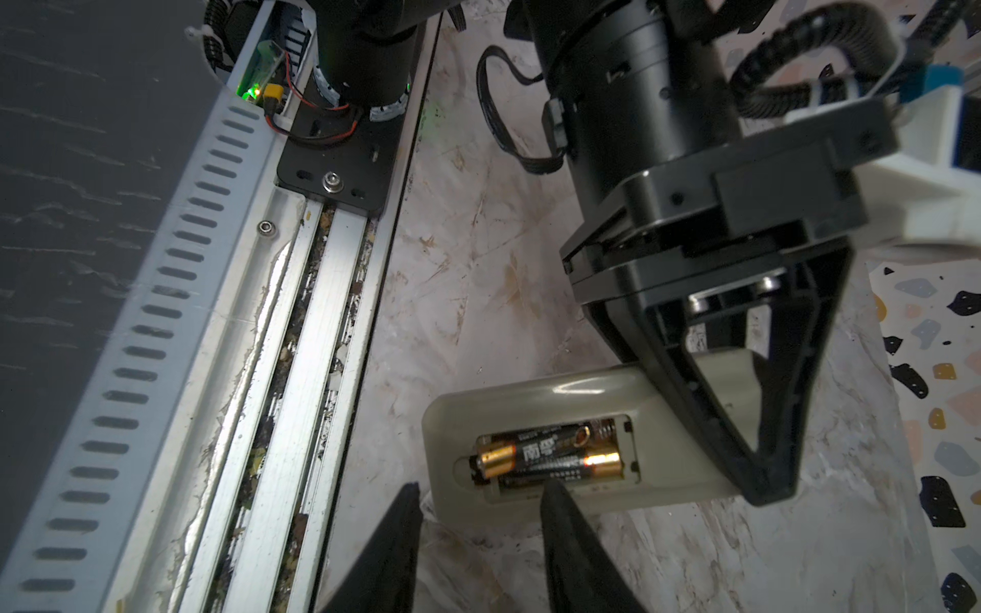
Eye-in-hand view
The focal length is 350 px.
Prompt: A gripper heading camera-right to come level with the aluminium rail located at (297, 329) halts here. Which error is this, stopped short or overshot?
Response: overshot

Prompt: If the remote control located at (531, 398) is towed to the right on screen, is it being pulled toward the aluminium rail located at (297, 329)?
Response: no

